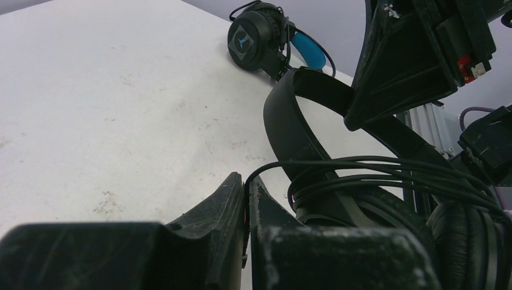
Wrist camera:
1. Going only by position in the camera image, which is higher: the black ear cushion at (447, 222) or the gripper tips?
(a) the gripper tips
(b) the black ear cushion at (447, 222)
a
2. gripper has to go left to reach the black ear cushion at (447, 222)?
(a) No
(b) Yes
a
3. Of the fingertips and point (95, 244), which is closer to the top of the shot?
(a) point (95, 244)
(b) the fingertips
b
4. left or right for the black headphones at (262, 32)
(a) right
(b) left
a
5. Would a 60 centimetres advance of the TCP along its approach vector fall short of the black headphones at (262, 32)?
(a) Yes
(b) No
b
